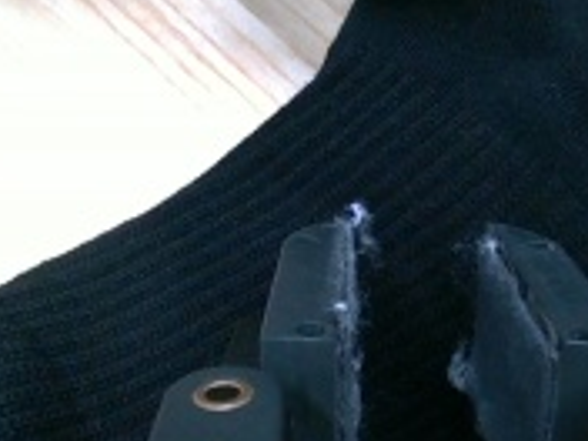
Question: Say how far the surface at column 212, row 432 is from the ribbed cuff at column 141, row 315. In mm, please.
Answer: 41 mm or so.

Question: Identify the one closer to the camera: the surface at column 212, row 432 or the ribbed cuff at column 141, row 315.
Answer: The surface at column 212, row 432 is closer to the camera.

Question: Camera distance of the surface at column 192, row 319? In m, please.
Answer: The surface at column 192, row 319 sits about 0.101 m away.

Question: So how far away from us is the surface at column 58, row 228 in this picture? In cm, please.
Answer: That's 13.5 cm.

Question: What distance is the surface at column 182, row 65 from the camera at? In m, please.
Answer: 0.153 m.

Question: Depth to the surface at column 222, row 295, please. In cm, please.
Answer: Depth: 10.2 cm.

